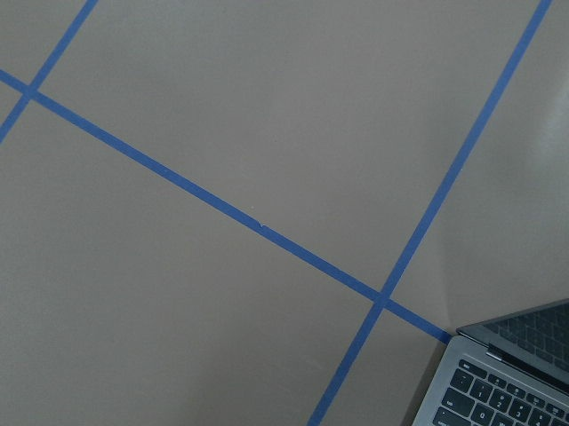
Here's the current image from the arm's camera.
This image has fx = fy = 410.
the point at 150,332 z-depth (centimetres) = 39
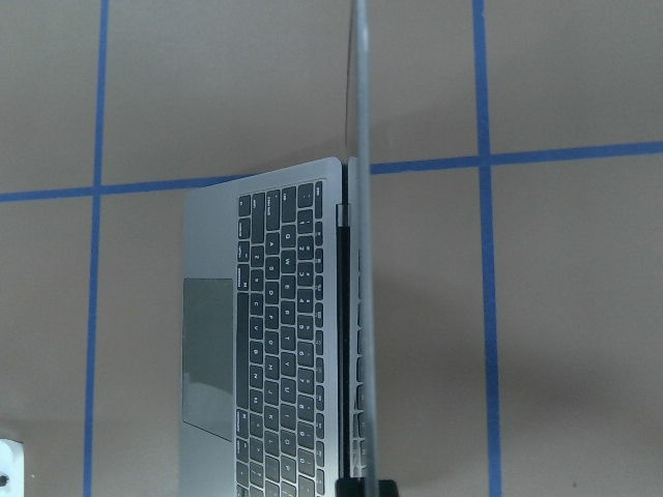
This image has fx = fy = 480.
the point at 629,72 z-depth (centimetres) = 39
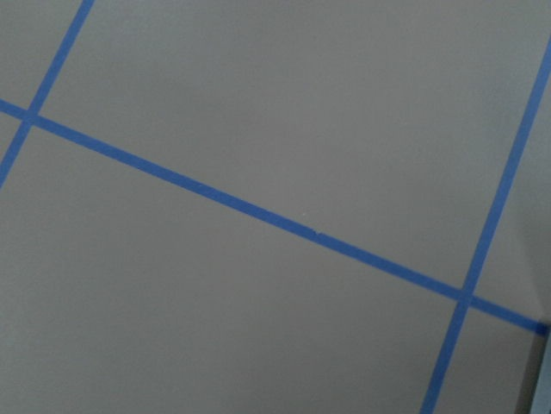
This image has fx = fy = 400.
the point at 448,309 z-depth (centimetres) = 33
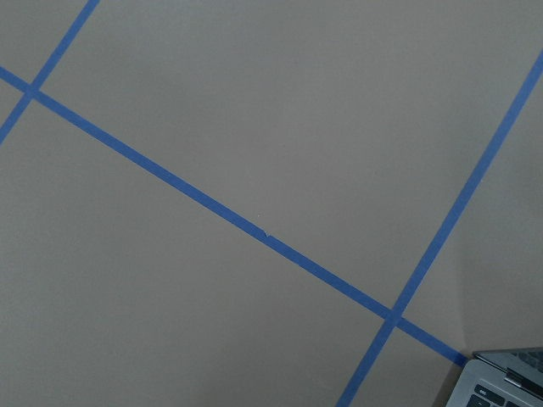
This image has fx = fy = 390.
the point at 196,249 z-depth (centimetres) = 36
